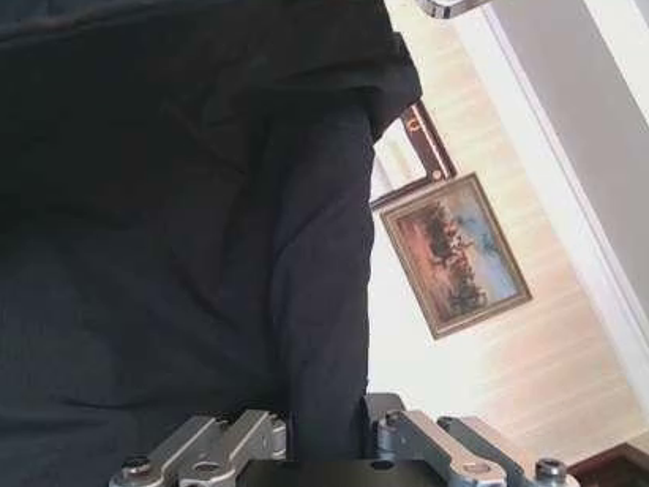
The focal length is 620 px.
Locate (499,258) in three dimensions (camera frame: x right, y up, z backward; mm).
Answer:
(1029, -91, -3698)

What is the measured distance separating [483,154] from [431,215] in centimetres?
48.6

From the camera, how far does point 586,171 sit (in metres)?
3.528

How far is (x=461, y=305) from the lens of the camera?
368.3 cm

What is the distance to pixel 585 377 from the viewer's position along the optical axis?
3636mm

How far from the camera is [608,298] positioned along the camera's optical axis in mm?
3668

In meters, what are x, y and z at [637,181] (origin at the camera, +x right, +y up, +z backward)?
(1.504, 0.299, -3.056)

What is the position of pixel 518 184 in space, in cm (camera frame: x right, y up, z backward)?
(114.9, 35.0, -374.3)

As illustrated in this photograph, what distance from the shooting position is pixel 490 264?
145.54 inches

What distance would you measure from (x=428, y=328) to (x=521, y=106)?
143.6 cm

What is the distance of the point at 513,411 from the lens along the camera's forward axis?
363.4 cm

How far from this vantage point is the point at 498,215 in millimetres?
3731

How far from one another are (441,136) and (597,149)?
2.888 ft

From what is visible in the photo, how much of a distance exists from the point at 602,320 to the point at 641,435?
68.7 cm

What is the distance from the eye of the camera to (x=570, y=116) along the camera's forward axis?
11.254 feet

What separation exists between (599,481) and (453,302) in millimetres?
1255

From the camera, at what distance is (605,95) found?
117.81 inches

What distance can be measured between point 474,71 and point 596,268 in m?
1.368
